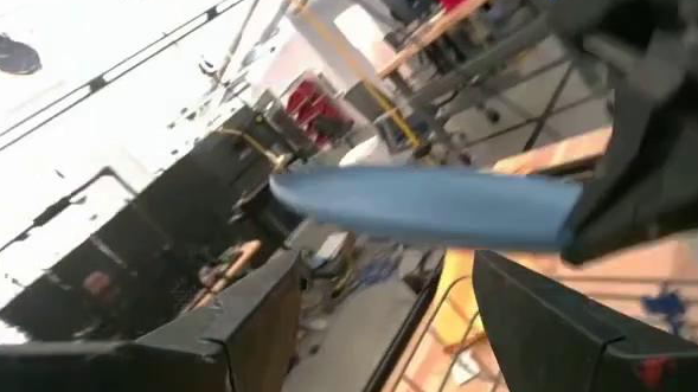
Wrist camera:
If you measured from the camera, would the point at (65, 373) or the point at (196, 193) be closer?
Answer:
The point at (65, 373).
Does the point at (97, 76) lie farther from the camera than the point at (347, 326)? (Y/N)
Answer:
Y.
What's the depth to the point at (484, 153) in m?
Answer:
Around 3.07 m.
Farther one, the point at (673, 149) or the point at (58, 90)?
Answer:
The point at (58, 90).
